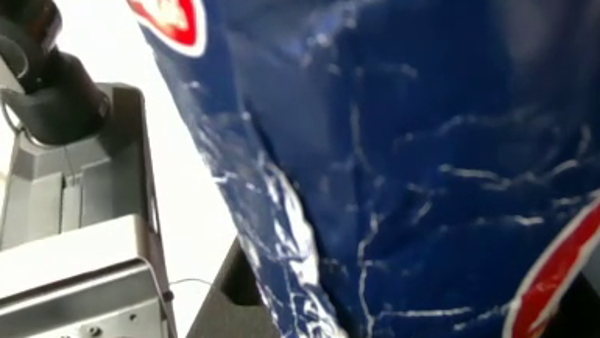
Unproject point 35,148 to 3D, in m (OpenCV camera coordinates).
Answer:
(-0.283, -0.022, 0.569)

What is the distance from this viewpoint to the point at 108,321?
0.47 metres

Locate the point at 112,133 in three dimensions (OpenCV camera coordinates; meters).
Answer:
(-0.201, -0.039, 0.568)

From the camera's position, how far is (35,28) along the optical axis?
0.48m

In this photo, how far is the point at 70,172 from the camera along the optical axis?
0.55m

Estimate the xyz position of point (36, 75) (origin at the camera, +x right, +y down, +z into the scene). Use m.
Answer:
(-0.251, -0.090, 0.508)

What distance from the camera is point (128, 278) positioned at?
1.543 feet

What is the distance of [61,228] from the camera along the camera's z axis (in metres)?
0.51

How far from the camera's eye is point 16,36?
0.47 meters

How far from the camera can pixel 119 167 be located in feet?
1.79

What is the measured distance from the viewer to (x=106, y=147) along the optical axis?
55.8 centimetres

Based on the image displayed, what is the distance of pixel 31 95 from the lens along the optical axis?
52.0cm
